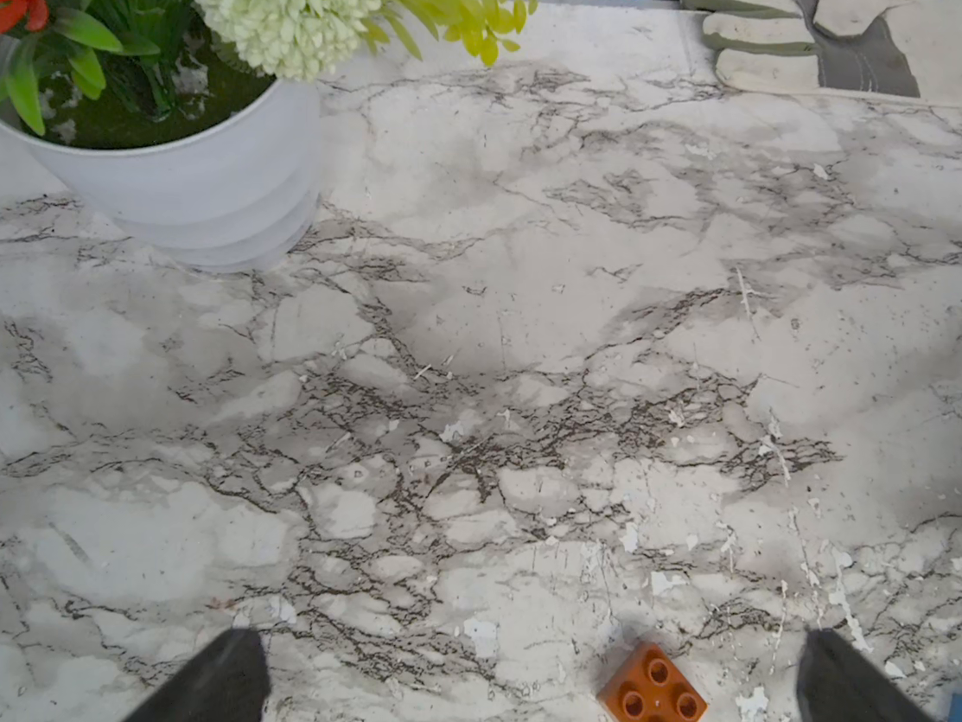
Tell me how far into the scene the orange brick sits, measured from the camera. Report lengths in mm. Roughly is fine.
240 mm
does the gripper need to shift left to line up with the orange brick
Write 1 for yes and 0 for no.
0
